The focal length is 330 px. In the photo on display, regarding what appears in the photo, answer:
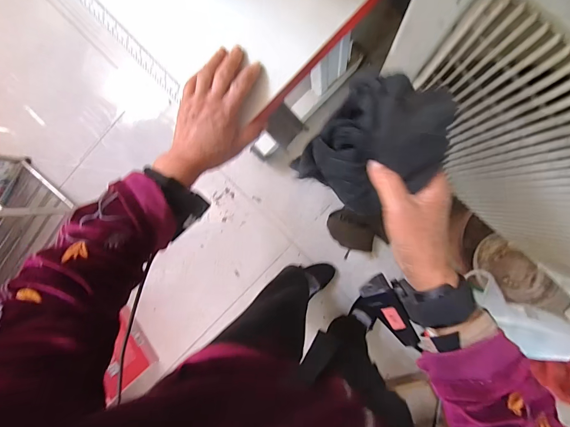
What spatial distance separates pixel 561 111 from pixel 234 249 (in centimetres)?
103.3

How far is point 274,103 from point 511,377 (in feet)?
1.174

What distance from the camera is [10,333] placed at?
20.8cm

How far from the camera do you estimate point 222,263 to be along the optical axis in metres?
1.201

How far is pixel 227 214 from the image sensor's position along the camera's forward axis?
3.910 feet

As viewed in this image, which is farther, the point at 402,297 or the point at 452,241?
the point at 452,241

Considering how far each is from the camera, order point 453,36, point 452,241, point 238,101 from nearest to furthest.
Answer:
1. point 453,36
2. point 238,101
3. point 452,241

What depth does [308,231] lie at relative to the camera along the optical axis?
1157 millimetres

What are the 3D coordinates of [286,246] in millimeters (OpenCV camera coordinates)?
(6, 119, 1176)

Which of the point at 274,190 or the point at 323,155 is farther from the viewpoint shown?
the point at 274,190

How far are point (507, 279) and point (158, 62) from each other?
3.154 ft

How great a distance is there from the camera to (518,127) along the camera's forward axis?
32.7 cm

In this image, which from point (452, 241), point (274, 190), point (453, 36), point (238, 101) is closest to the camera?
point (453, 36)

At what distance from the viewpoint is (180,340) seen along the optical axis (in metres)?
1.202

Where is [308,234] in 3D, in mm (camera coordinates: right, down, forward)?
(82, 74, 1156)

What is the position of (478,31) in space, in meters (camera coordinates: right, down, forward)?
(0.166, -0.156, 0.280)

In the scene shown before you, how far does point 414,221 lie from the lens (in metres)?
0.276

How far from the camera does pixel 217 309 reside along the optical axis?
1192 millimetres

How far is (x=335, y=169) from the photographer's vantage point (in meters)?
0.347

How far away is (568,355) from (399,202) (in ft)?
2.408

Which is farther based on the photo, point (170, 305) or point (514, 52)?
point (170, 305)

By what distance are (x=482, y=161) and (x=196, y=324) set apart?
1.071 m

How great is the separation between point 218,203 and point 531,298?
969 millimetres
